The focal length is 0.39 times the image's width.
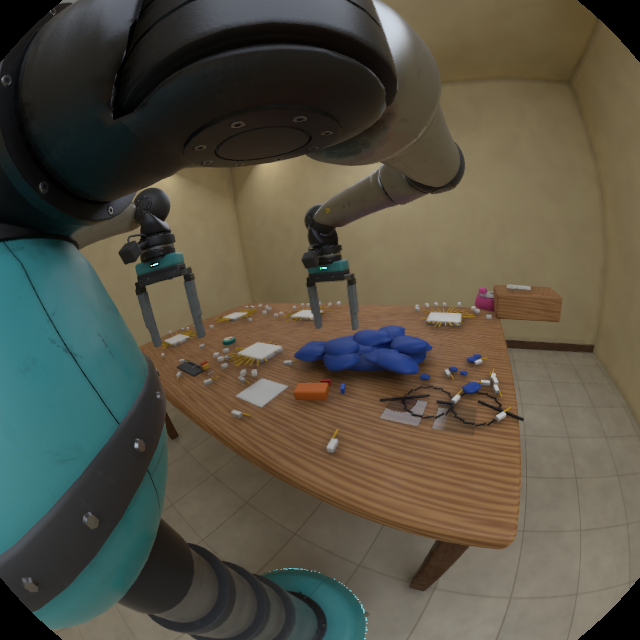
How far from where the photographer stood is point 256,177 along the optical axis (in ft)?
9.897

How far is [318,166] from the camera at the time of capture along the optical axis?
8.150 feet

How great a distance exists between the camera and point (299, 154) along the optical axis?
9.3 cm

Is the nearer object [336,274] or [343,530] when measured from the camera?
[336,274]

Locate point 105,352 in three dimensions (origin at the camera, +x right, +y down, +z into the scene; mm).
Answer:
(-72, 11, 61)

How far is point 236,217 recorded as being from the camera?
3.475 m

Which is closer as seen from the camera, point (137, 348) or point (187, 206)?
point (137, 348)

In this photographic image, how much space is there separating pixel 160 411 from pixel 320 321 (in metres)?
0.499

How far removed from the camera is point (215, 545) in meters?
0.719

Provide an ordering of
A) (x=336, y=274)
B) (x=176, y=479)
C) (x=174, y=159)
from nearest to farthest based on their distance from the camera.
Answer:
(x=174, y=159)
(x=336, y=274)
(x=176, y=479)

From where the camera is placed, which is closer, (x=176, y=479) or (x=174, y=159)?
(x=174, y=159)

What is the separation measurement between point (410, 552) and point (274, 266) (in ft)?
11.003

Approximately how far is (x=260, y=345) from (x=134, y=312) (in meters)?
2.335

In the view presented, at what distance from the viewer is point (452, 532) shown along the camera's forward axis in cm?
23.2

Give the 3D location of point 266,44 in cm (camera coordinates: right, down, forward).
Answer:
(-1.1, -5.8, 2.8)

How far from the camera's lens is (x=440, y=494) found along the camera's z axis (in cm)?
30.3

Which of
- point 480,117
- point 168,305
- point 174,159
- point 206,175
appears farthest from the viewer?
point 206,175

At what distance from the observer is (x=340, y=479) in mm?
382

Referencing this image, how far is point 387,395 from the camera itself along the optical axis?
0.609 metres

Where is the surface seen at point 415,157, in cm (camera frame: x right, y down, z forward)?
(6.9, -11.8, 14.3)

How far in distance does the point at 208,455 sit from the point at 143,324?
1.964m

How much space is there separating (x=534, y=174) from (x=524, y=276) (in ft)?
3.159

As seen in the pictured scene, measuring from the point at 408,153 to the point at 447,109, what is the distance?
8.532 feet
